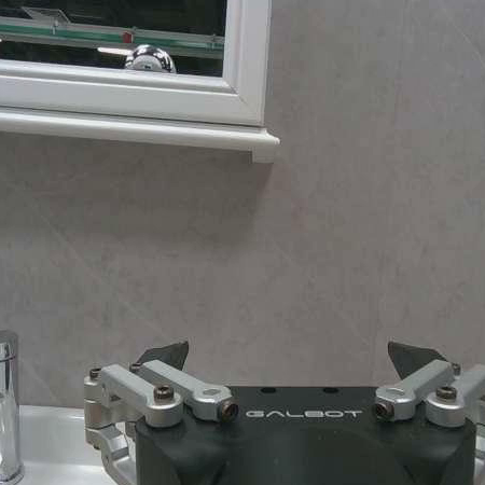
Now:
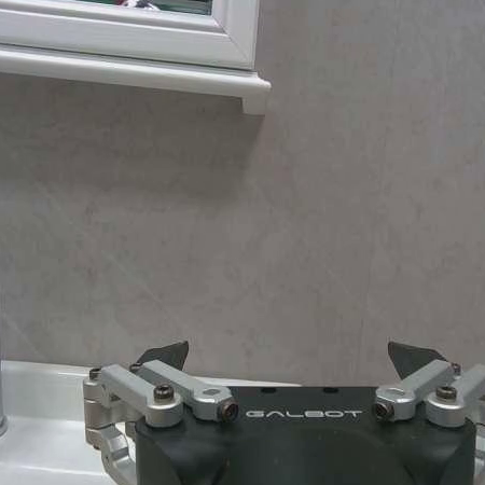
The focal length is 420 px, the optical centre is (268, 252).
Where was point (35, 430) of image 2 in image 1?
[51, 476]
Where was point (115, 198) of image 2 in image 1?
[130, 246]
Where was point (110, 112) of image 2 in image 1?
[125, 164]
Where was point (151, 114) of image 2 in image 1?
[164, 165]
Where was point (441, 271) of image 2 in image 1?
[448, 309]
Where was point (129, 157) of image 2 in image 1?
[143, 206]
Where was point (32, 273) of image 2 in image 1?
[50, 319]
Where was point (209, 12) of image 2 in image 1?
[220, 74]
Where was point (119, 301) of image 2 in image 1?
[133, 345]
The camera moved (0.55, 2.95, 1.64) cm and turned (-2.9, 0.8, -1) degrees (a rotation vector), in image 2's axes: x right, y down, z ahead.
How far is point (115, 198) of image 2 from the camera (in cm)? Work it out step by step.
Match in image 1: (130, 246)
Lens distortion: small
Without the rotation = (130, 246) rotated by (2.9, -0.8, 1) degrees = (123, 222)
Shift in y = 222 - 198 = 24 px
Pixels from centre = 222 - 252 = -30 px
Depth = (focal length · move down - pixels from centre · move ahead) / shift = (420 · 2.95 - (-30) · 1.64) / 24 = (1239 - (-49.2)) / 24 = 1288.2 / 24 = 53.7 cm
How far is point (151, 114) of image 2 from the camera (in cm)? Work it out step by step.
Match in image 1: (164, 165)
Lens distortion: small
Without the rotation = (164, 165) rotated by (2.9, -0.8, 1) degrees = (158, 140)
Shift in y = 140 - 114 = 26 px
Pixels from centre = 140 - 252 = -112 px
Depth = (focal length · move down - pixels from centre · move ahead) / shift = (420 · 2.95 - (-112) · 1.64) / 26 = (1239 - (-183.68)) / 26 = 1422.68 / 26 = 54.7 cm
